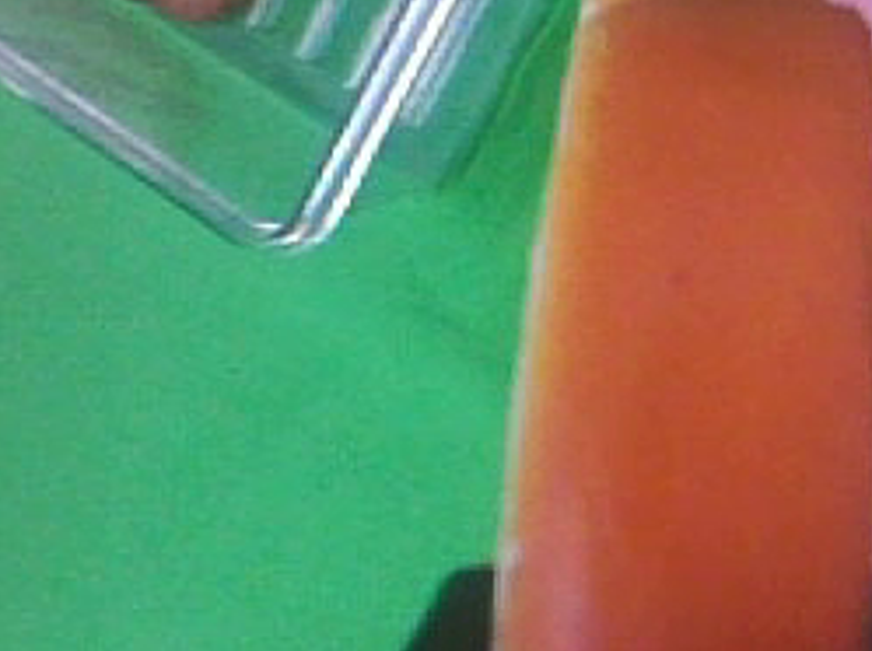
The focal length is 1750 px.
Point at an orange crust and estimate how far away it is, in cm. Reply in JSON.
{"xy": [688, 600], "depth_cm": 8.9}
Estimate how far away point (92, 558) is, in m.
0.306
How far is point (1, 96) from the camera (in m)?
0.308
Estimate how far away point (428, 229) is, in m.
0.280
